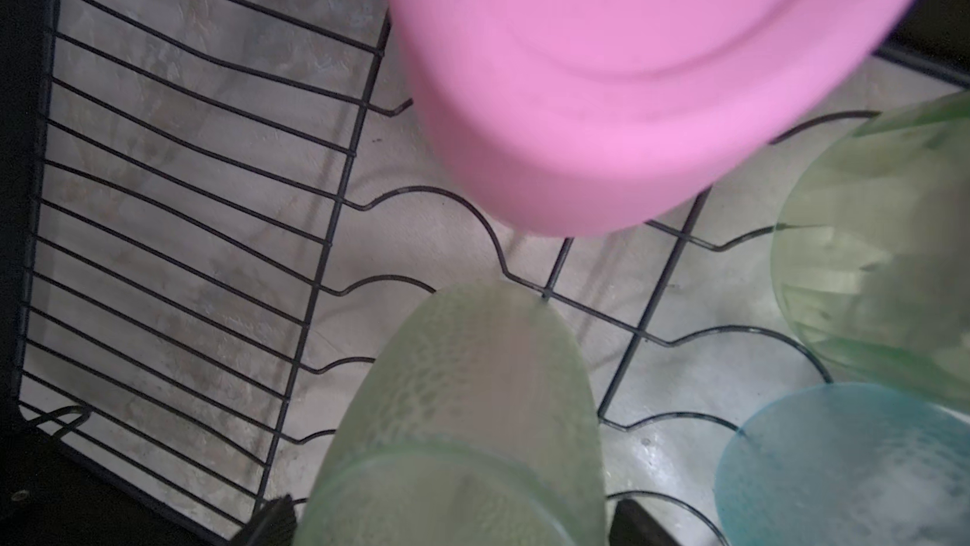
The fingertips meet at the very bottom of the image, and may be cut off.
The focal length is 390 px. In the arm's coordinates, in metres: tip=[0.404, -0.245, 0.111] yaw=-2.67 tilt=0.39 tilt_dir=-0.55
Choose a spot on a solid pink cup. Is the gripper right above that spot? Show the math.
Solid pink cup: at (603, 82)
Where the gripper would land: (447, 527)
Gap right in the image ~ 0.026 m
Gap up in the image ~ 0.080 m
Image right, in the arm's axes = (cos(yaw), sin(yaw)) = (cos(-2.67), sin(-2.67)) = (-0.891, -0.454)
Image up, in the arm's axes = (-sin(yaw), cos(yaw)) = (0.454, -0.891)
Move = gap right * image right + gap up * image up = 0.026 * (-0.891, -0.454) + 0.080 * (0.454, -0.891) = (0.013, -0.083) m
Goal = tip + move = (0.404, -0.245) + (0.013, -0.083) = (0.417, -0.328) m
Distance to move = sqrt(0.013**2 + (-0.083)**2) = 0.084 m
Lined up (within 0.02 m)? 0.084 >= 0.02, so no
